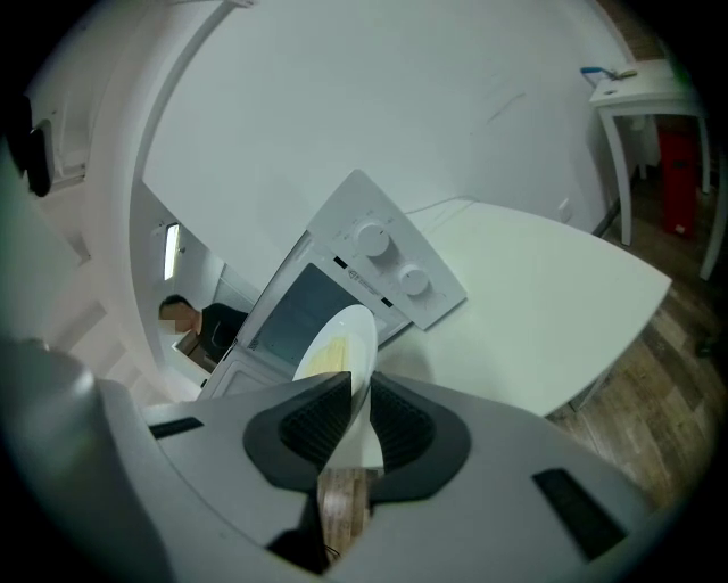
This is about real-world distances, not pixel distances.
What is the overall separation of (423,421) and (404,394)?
18mm

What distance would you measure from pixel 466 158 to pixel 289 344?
0.841 metres

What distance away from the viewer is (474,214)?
0.394m

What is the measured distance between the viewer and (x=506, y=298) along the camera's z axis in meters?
0.212

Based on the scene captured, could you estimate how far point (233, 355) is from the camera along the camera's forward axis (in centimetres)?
32.9

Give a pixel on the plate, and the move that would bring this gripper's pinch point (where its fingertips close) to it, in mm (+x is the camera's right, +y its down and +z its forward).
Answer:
[342,341], offset (-10, -10, 45)

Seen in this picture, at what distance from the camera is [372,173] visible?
50.9cm

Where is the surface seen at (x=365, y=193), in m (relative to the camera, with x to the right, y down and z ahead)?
(0.005, -0.114, 0.181)

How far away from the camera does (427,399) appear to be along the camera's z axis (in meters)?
0.071

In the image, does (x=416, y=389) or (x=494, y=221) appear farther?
(x=494, y=221)

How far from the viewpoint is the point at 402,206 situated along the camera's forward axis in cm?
56.1

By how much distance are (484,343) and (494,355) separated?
24 mm

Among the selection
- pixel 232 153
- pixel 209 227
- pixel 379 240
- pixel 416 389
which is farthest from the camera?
pixel 209 227

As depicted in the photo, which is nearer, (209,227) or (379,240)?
(379,240)

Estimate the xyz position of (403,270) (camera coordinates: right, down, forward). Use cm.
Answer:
(5.5, -3.1, 22.6)

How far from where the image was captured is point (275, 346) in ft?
1.428

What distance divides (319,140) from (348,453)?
2.721 ft

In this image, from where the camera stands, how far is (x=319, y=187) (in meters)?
0.539
